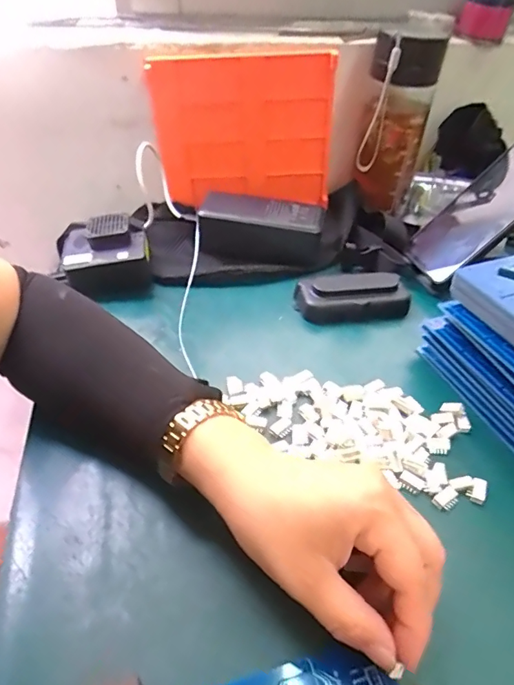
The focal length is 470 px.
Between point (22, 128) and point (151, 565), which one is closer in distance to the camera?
point (151, 565)

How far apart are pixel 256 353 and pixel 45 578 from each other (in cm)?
23.4

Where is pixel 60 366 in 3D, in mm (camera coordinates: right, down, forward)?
(-141, 17, 335)

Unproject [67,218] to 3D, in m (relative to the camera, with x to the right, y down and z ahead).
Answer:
(-0.235, -0.153, 0.581)

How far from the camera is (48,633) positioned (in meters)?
0.246

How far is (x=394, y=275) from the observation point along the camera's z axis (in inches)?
18.12

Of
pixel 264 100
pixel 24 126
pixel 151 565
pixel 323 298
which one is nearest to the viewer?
pixel 151 565

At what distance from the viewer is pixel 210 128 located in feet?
1.695

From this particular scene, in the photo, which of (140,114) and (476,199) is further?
(476,199)

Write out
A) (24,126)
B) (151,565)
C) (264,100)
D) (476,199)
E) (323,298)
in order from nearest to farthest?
1. (151,565)
2. (323,298)
3. (264,100)
4. (24,126)
5. (476,199)

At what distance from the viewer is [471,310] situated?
0.355 meters

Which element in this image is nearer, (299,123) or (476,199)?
(299,123)

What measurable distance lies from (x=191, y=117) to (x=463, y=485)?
0.446 meters

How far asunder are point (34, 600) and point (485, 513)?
0.907 ft

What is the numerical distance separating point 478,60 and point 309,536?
600 mm

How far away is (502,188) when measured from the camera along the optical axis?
57.0cm

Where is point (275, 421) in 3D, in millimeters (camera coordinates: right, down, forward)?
(14, 59, 352)

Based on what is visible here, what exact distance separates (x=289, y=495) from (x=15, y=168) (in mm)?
535

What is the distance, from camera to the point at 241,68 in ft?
1.567

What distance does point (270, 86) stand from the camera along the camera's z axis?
484 millimetres

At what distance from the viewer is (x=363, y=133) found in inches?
21.17

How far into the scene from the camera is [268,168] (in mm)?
558

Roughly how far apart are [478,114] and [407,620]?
506 millimetres
